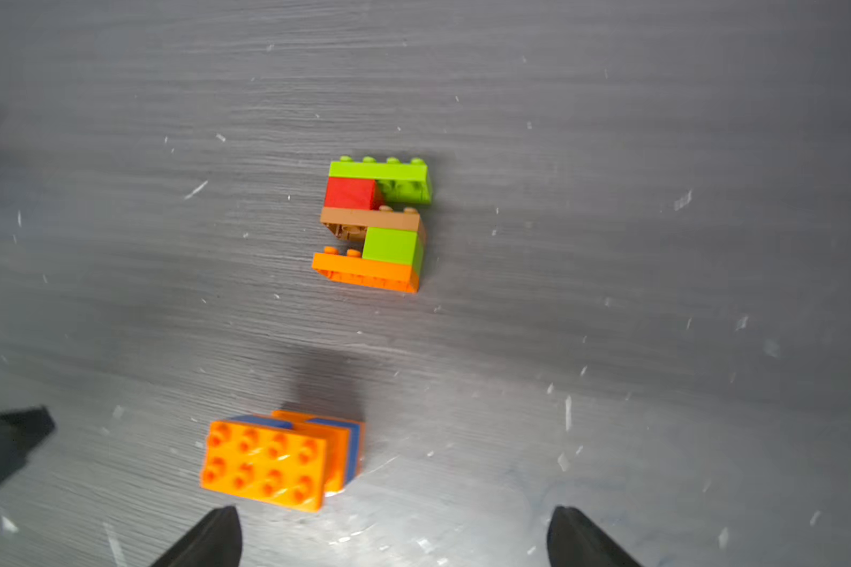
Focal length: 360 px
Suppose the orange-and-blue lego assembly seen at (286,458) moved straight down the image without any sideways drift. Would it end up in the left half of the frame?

yes

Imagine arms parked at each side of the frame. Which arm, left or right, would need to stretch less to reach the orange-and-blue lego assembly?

left

